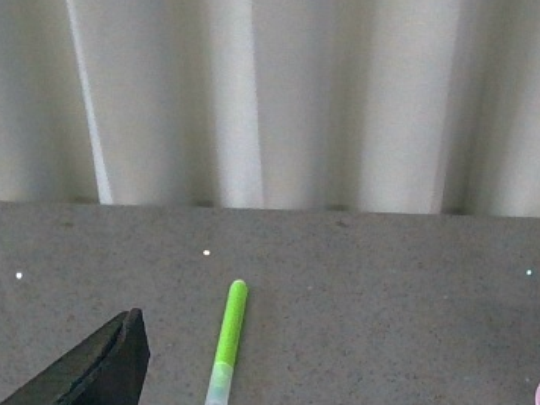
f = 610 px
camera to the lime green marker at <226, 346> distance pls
18.3 in
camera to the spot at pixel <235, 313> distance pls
19.6 in
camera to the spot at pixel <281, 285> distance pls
21.4 in
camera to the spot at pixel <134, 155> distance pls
25.2 in
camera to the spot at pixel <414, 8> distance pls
20.9 in
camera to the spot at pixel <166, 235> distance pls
24.2 in
